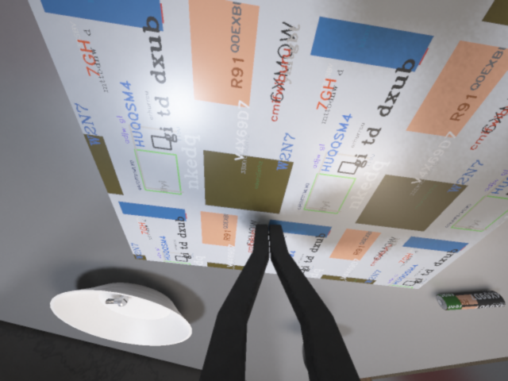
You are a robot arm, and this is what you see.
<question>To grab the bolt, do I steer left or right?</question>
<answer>The bolt? left.</answer>
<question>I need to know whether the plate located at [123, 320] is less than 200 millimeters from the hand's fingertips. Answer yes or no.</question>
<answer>no</answer>
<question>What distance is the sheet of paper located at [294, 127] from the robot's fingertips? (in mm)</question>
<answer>Distance is 82 millimeters.</answer>
